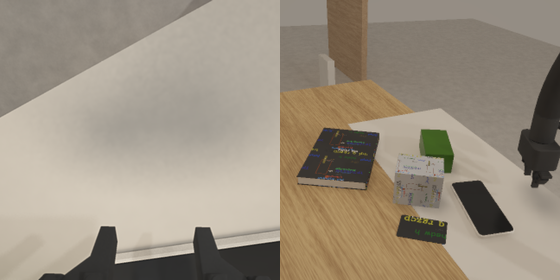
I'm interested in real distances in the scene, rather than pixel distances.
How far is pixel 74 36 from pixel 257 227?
0.806 metres

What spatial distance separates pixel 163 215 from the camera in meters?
0.175

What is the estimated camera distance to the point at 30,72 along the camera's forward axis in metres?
0.898

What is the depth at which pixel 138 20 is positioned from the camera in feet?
2.608

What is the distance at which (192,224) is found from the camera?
7.07 inches

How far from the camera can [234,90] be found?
122 mm

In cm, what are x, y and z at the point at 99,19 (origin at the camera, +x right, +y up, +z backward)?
(-12.2, 36.5, -79.7)

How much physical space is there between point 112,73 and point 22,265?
181 millimetres

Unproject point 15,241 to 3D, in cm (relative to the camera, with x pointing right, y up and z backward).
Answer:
(-9.0, -7.3, -19.3)

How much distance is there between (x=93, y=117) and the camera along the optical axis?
0.132 meters

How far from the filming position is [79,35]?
2.705ft

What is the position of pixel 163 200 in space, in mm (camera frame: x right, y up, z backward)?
(15, -39, -166)

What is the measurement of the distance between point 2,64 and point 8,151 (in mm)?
874

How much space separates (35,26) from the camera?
2.665 ft

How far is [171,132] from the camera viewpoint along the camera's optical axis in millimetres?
136

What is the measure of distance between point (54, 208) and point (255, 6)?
15.7cm

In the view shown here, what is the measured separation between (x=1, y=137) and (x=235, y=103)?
0.398 ft
